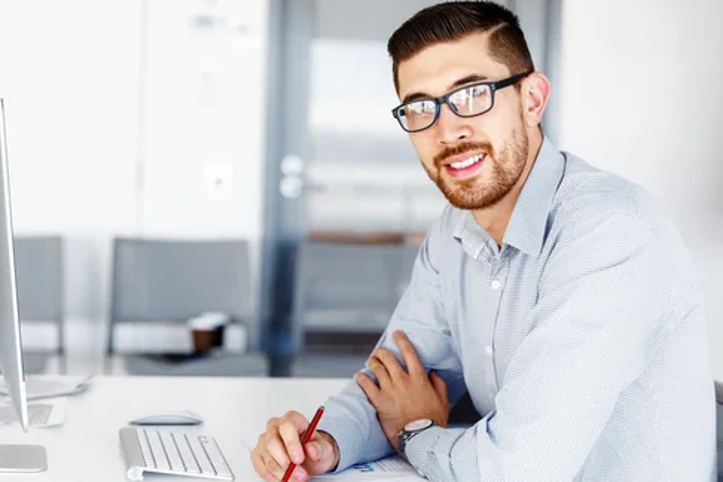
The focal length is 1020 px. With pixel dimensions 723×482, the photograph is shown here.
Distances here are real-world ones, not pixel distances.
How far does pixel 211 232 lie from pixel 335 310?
0.65 meters

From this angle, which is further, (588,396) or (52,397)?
(52,397)

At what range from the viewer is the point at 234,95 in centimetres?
434

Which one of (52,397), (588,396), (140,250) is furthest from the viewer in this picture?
(140,250)

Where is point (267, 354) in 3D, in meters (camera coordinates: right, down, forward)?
(-0.42, 0.50, 4.51)

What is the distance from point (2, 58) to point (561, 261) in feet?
10.9

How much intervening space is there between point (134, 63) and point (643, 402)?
3247 millimetres

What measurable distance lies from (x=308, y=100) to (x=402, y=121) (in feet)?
9.16

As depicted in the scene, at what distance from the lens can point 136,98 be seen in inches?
169

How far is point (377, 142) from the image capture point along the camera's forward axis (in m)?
4.52

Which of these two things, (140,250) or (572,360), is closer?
(572,360)

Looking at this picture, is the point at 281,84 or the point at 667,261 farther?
the point at 281,84

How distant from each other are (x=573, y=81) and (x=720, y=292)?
1.17 metres

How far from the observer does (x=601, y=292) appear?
141 cm

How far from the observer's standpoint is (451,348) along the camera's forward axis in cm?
187

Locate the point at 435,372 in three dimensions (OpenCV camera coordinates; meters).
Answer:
(0.13, 0.24, 1.86)

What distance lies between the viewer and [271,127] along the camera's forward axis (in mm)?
4399

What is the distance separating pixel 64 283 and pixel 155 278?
0.43 metres

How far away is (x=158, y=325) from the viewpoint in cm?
439

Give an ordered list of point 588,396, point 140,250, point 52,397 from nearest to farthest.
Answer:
point 588,396 < point 52,397 < point 140,250

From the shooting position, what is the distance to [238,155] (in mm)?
4357

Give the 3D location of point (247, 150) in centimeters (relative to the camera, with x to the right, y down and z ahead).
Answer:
(-49, -38, 436)

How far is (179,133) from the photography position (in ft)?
14.1
